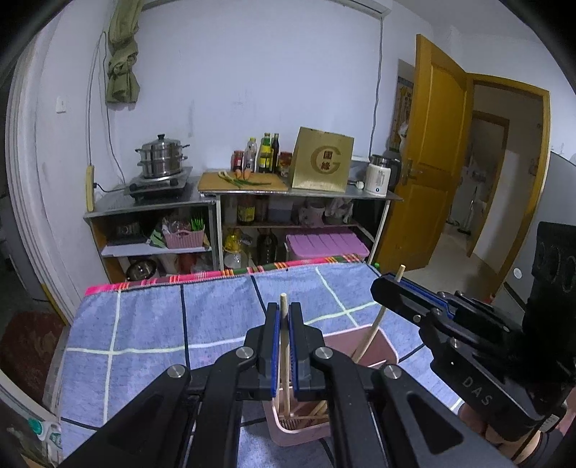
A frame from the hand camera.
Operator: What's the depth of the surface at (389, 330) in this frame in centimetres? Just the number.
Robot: 40.9
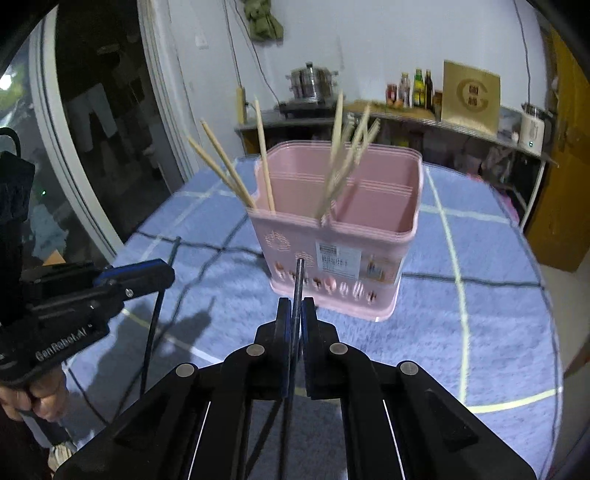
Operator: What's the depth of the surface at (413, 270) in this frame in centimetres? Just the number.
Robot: 25.0
